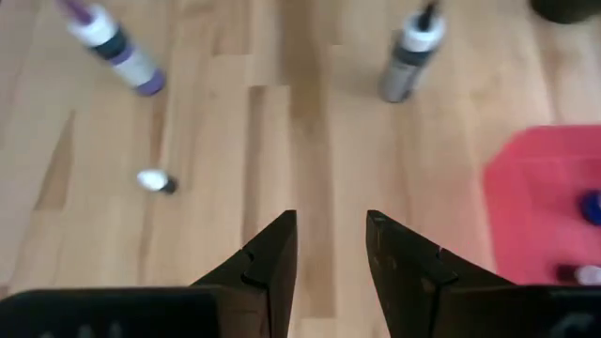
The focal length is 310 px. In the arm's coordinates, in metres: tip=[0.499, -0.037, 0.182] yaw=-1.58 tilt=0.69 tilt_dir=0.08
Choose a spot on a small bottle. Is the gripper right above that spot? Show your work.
Small bottle: pixel (423, 34)
Going straight down, the gripper lands at: (333, 253)
Gap right in the image ≈ 0.071 m
Gap up in the image ≈ 0.150 m
Image right, in the arm's axes = (cos(yaw), sin(yaw)) = (cos(-1.58), sin(-1.58)) = (-0.009, -1.000)
Image up, in the arm's axes = (-sin(yaw), cos(yaw)) = (1.000, -0.009)
Move = gap right · image right + gap up · image up = 0.071 · (-0.009, -1.000) + 0.150 · (1.000, -0.009) = (0.149, -0.072) m
New position = tip + move = (0.499, -0.037) + (0.149, -0.072) = (0.648, -0.109) m
Length of the move = √(0.149² + (-0.072)²) = 0.165 m
Lined up (within 0.02 m)? 0.165 ≥ 0.02, so no
